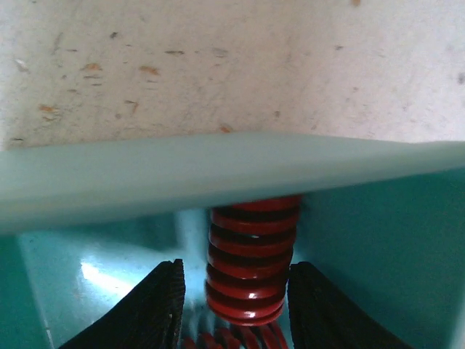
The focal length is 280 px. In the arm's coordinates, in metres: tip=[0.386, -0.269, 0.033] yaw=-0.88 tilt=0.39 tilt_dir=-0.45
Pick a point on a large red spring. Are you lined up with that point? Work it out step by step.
Large red spring: pixel (252, 234)
Spot straight below the gripper: (239, 277)
Error right in the picture ≈ 0.002 m
Error up in the picture ≈ 0.019 m
Picture right, in the arm's axes = (cos(yaw), sin(yaw)) = (cos(-0.88), sin(-0.88)) = (0.637, -0.771)
Picture up, in the arm's axes = (-sin(yaw), cos(yaw)) = (0.771, 0.637)
Move = error right × picture right + error up × picture up = 0.002 × (0.637, -0.771) + 0.019 × (0.771, 0.637) = (0.016, 0.011) m
New position = tip + move = (0.386, -0.269) + (0.016, 0.011) = (0.402, -0.258) m
Length of the move = √(0.016² + 0.011²) = 0.019 m
Lined up (within 0.02 m)? 0.019 < 0.02, so yes
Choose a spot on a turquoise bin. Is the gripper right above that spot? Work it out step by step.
Turquoise bin: pixel (84, 249)
Spot straight below the gripper: (239, 277)
Error right in the picture ≈ -0.048 m
Error up in the picture ≈ 0.010 m
Picture right, in the arm's axes = (cos(yaw), sin(yaw)) = (cos(-0.88), sin(-0.88)) = (0.637, -0.771)
Picture up, in the arm's axes = (-sin(yaw), cos(yaw)) = (0.771, 0.637)
Move = error right × picture right + error up × picture up = -0.048 × (0.637, -0.771) + 0.010 × (0.771, 0.637) = (-0.023, 0.043) m
New position = tip + move = (0.386, -0.269) + (-0.023, 0.043) = (0.363, -0.226) m
Length of the move = √((-0.023)² + 0.043²) = 0.049 m
Lined up (within 0.02 m)? 0.049 ≥ 0.02, so no
